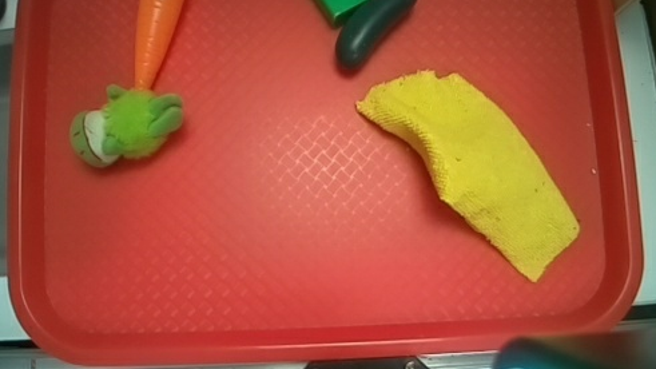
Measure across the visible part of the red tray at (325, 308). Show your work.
Real span: about 39.5 cm
Opposite edges: (11, 143), (629, 143)
Span in the image = 629 - 11 = 618 px
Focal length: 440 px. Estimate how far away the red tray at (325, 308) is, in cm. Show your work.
Distance from the camera = focal length * real span / span in the image = 440 * 39.5 / 618 = 28.1 cm
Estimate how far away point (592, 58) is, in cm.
28.8
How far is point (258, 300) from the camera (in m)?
0.274
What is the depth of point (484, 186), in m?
0.250
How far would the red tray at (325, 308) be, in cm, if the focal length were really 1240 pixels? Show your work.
Distance from the camera = focal length * real span / span in the image = 1240 * 39.5 / 618 = 79.3 cm
